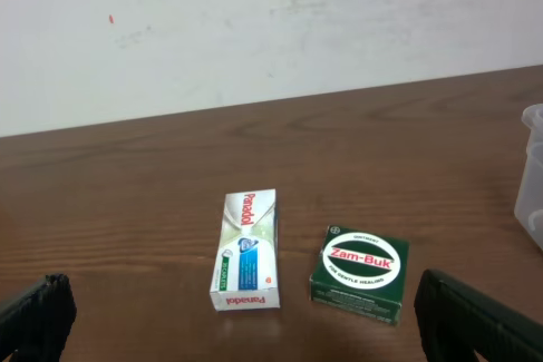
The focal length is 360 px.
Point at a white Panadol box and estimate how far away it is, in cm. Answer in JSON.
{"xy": [244, 283], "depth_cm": 26.8}
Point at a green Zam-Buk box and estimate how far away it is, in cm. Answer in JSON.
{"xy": [360, 271], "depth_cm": 26.3}
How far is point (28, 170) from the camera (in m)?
0.525
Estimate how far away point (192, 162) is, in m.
0.478
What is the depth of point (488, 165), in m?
0.381
